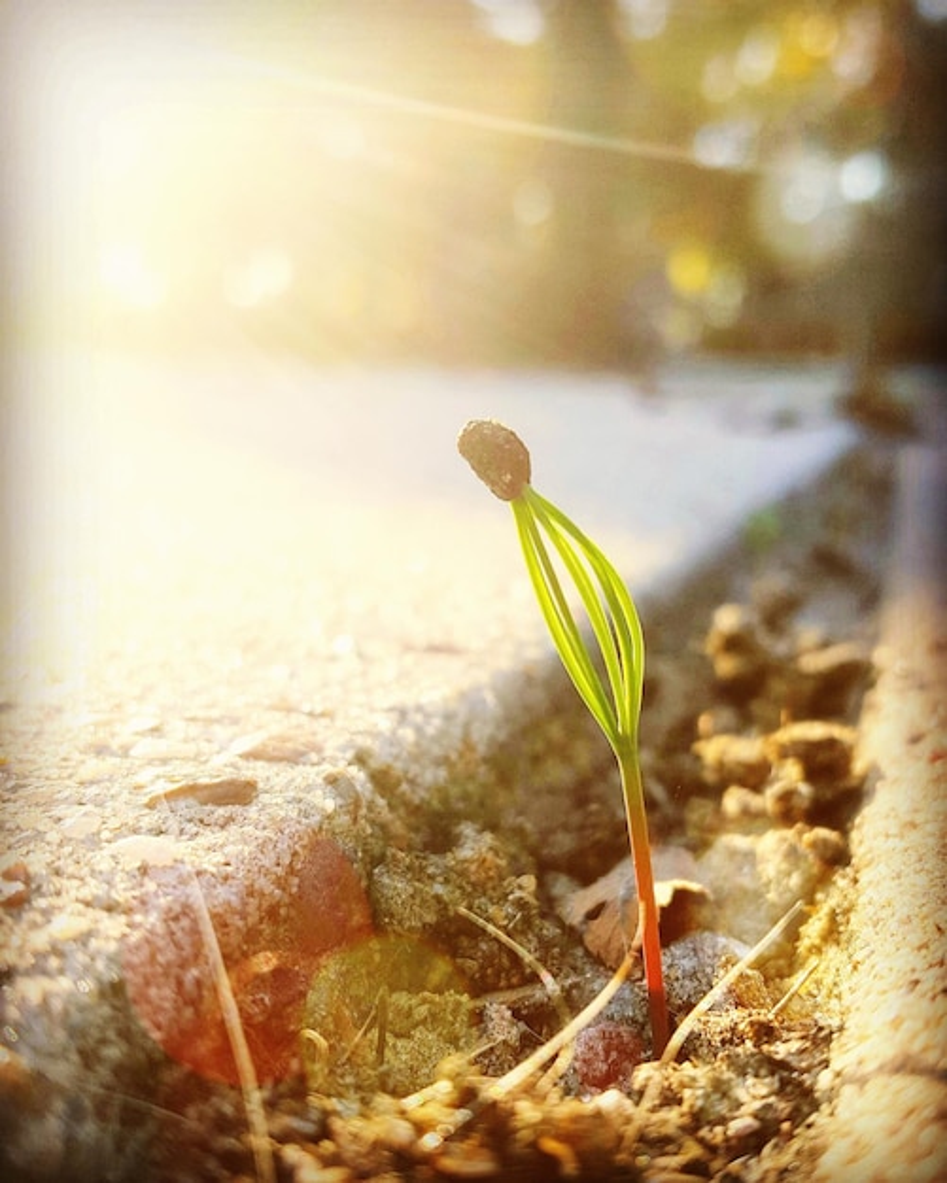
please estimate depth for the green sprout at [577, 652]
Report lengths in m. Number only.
0.107
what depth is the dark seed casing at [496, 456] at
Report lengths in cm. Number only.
10.0
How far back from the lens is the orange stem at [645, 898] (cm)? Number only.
10.7
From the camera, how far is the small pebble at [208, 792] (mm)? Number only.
119
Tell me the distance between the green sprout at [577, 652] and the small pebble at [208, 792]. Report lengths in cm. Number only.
3.8
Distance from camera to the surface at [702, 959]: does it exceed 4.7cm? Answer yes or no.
Yes.
